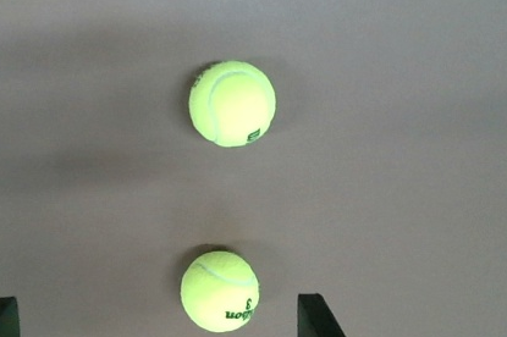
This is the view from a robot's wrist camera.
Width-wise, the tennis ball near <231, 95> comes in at 0.065 meters.
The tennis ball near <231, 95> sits 0.350 meters from the camera.
